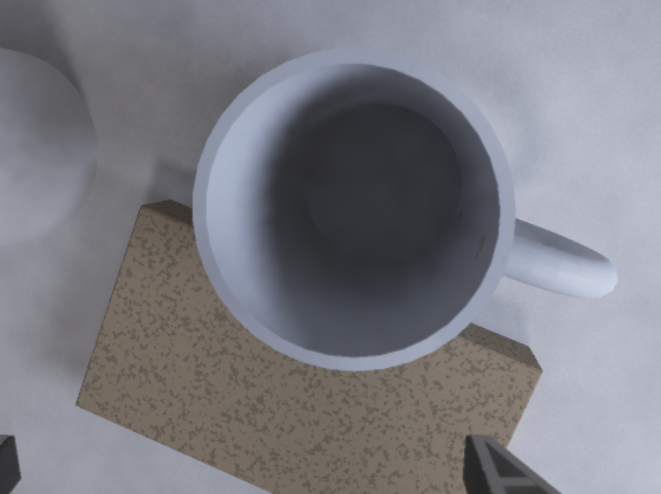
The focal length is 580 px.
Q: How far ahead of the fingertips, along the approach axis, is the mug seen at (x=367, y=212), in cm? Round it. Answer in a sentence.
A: Only counting the approach direction, the mug seen at (x=367, y=212) is forward of the fingertip plane by 14 centimetres.
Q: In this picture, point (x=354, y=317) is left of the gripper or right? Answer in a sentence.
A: In this image, point (x=354, y=317) sits on the gripper's right.
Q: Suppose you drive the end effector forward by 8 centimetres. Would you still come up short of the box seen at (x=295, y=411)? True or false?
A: true
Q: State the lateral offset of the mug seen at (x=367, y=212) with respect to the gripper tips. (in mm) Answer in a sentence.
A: The off-center distance of the mug seen at (x=367, y=212) from the gripper centerline is 28 millimetres right.
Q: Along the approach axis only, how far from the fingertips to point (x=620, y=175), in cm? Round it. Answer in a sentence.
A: The axial distance from the jaws to point (x=620, y=175) is 13 centimetres.
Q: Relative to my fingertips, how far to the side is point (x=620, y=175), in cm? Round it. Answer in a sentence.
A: With respect to the gripper tips, the lateral displacement of point (x=620, y=175) is 12 centimetres right.
